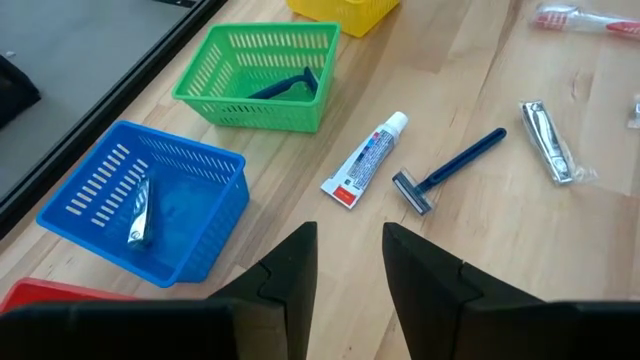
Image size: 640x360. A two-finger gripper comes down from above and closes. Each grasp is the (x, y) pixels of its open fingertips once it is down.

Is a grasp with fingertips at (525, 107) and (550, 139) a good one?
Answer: No

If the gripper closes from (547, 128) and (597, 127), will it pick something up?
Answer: No

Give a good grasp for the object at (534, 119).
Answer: [[508, 131], [564, 117]]

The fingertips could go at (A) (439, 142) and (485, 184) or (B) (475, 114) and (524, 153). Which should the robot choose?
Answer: A

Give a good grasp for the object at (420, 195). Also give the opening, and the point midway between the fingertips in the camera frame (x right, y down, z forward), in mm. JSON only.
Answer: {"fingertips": [[443, 157], [463, 178]], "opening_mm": 27, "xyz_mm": [117, -14, 288]}

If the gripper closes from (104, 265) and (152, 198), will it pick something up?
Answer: Yes

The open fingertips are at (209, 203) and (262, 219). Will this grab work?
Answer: Yes

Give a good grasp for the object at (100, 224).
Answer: [[88, 271], [157, 188]]

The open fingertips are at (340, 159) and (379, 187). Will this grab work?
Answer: Yes

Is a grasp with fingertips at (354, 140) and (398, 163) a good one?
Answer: Yes

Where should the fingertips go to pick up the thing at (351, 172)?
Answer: [[351, 146], [390, 174]]

